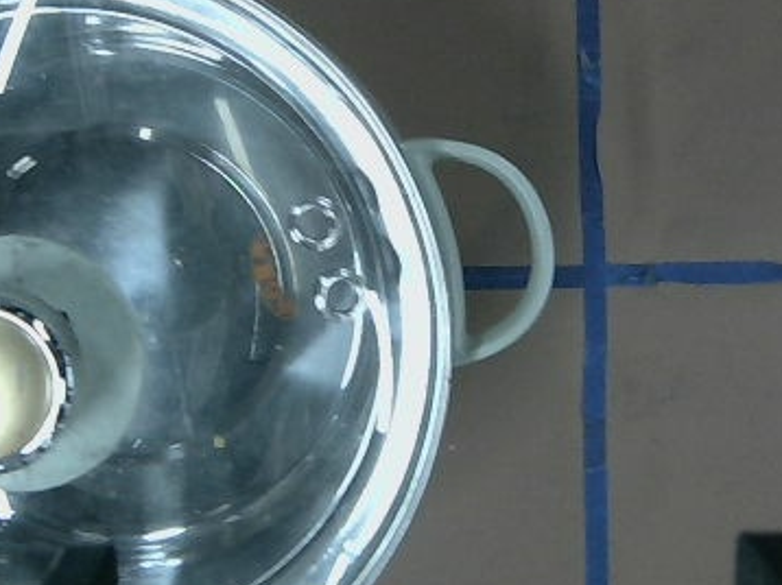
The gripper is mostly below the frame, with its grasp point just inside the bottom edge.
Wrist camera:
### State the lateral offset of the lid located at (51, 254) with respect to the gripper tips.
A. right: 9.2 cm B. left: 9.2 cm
B. left: 9.2 cm

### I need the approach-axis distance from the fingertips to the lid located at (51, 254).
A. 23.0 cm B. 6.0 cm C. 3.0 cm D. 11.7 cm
D. 11.7 cm

